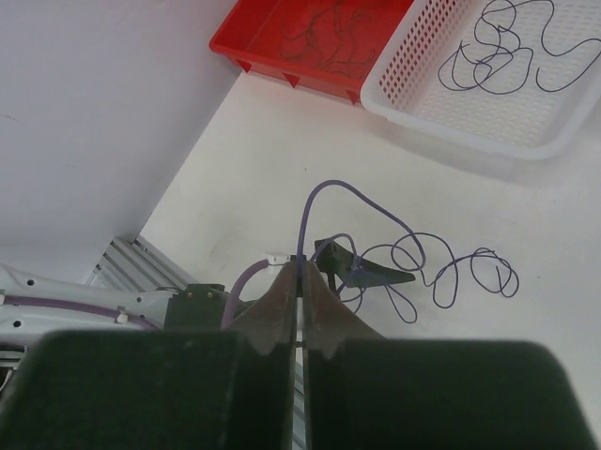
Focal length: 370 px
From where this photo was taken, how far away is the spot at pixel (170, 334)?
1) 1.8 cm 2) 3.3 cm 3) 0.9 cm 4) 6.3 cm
2)
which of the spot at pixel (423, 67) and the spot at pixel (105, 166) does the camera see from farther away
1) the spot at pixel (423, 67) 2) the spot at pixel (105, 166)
2)
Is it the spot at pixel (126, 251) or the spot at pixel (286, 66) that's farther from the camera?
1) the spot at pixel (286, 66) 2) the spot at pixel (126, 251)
2)
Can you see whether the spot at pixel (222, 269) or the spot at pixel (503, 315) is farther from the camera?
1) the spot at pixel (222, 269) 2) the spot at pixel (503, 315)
1)
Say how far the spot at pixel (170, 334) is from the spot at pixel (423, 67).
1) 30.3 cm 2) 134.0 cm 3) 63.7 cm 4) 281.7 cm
3)
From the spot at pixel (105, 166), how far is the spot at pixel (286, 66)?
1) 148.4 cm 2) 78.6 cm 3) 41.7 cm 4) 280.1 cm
3)
